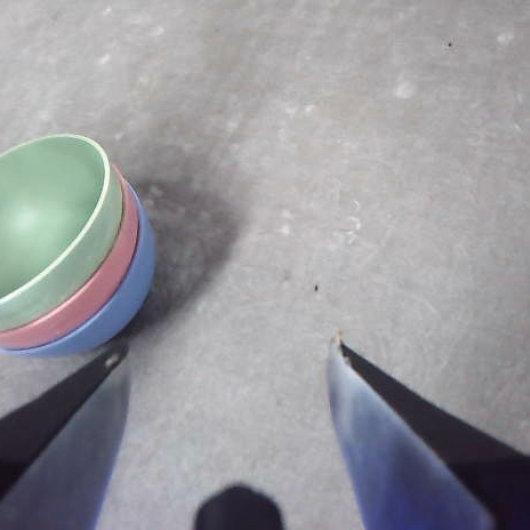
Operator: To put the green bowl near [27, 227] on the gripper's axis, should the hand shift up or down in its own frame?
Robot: Down
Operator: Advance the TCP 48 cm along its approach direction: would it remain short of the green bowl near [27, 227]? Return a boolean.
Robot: False
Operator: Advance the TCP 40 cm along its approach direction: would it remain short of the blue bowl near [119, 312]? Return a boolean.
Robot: False
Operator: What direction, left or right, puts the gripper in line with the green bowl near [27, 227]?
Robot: Left
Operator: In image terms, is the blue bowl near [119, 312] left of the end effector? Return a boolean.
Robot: True
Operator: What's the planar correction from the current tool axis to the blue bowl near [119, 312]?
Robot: Left 7.3 cm and down 8.7 cm
